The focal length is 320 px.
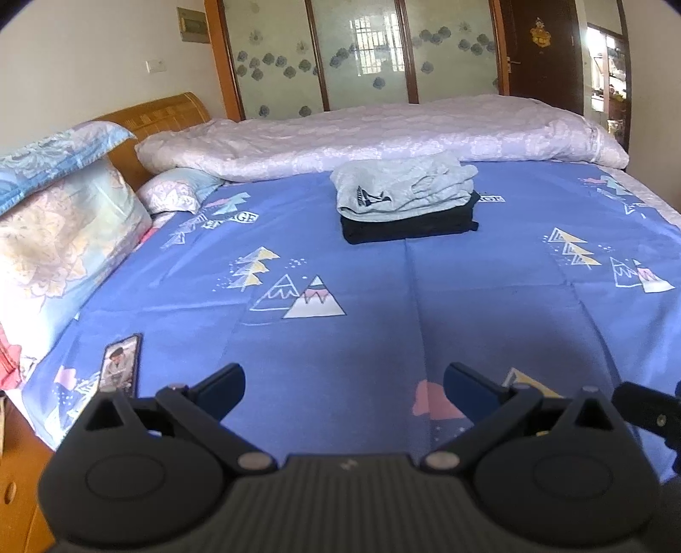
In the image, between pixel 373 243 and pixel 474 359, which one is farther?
pixel 373 243

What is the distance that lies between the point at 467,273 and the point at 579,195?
1.586 ft

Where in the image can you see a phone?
(120, 365)

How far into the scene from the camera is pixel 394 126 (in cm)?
102.8

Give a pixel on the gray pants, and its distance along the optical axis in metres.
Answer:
[402, 189], 0.490 metres

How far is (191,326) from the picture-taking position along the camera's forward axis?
16.99 inches

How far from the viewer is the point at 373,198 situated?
51.3 centimetres

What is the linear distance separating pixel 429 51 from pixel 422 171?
1.83 metres

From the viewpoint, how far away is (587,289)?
1.192 ft

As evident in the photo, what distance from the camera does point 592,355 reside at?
0.913 feet

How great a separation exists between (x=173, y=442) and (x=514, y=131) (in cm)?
107.1

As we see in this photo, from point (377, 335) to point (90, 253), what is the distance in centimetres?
67.0

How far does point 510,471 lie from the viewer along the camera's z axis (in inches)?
2.04

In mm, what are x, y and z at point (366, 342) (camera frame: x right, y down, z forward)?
(22, 56, 363)

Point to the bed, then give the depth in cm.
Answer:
(383, 306), 41.0 cm

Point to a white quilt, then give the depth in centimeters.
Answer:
(383, 132), 97.6 centimeters

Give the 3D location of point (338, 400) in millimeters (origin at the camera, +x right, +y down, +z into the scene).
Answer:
(-9, 106, 304)

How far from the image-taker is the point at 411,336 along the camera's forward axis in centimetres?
36.0

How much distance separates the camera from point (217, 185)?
1019 millimetres

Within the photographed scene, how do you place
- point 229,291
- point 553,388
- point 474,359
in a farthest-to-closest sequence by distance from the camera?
point 229,291
point 474,359
point 553,388

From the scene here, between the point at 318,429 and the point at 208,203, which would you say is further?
the point at 208,203
